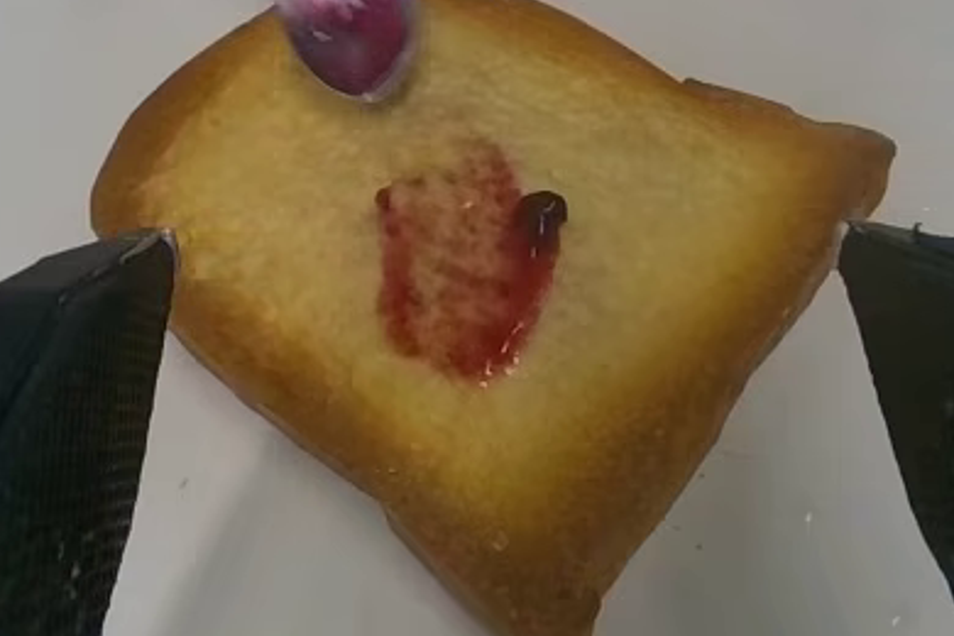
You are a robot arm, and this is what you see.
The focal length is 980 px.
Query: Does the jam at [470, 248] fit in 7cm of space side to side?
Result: yes
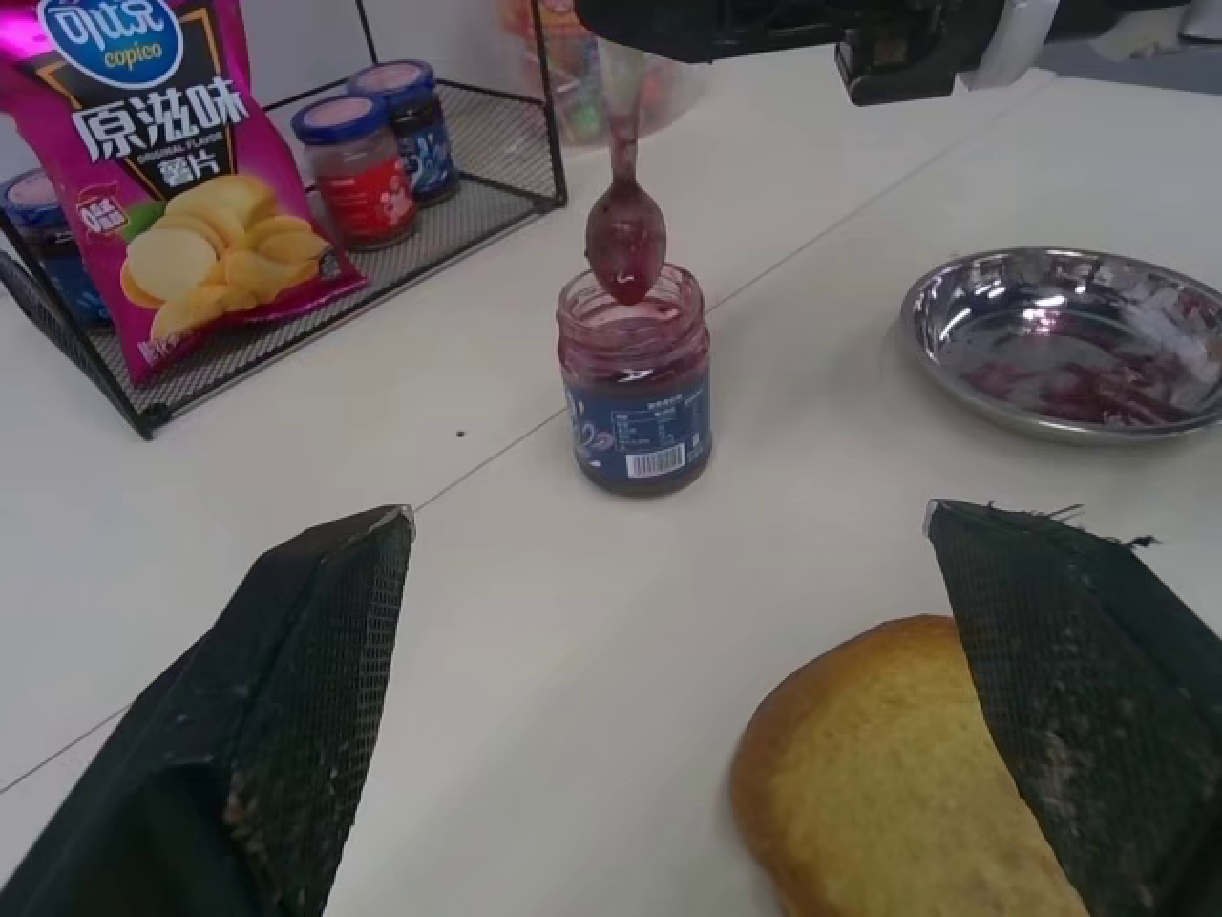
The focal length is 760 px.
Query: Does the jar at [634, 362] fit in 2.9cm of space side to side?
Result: no
